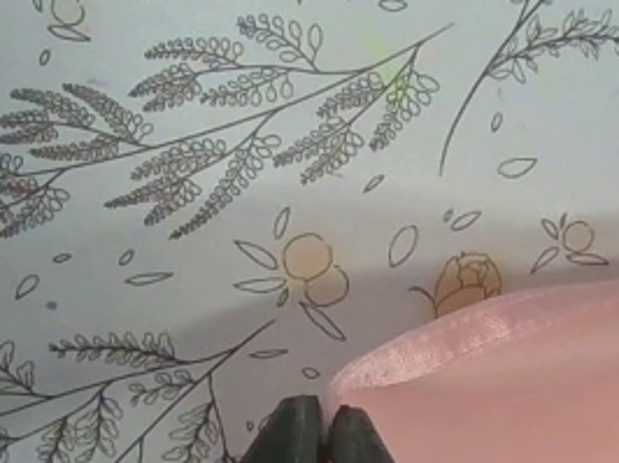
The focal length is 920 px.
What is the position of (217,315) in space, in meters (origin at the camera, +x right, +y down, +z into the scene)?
(-0.019, 0.018, 0.193)

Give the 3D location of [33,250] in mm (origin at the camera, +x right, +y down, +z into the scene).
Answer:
(-54, 4, 181)

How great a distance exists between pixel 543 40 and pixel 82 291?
11.0 centimetres

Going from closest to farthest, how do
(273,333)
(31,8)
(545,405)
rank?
(31,8)
(273,333)
(545,405)

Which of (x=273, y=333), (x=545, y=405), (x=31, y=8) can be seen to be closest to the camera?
(x=31, y=8)

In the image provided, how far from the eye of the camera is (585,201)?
208mm

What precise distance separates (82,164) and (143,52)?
2.4 centimetres

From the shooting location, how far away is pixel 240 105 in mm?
185

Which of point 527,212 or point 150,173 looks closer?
point 150,173

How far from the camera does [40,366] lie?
7.32 inches

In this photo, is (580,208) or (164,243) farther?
(580,208)

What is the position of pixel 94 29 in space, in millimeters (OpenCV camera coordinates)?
(-40, -38, 176)

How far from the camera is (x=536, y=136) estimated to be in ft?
0.662

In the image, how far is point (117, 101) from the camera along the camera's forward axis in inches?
7.07

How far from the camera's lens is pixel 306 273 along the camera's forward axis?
195 mm

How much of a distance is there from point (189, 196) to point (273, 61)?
0.032 m

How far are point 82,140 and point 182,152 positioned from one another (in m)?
0.019

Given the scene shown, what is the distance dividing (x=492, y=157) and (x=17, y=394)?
112 mm

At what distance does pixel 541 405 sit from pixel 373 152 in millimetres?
76

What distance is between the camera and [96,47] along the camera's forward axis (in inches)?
6.96

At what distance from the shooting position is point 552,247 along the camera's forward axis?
208mm

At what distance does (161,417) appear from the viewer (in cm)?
19.4

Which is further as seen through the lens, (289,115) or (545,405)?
(545,405)
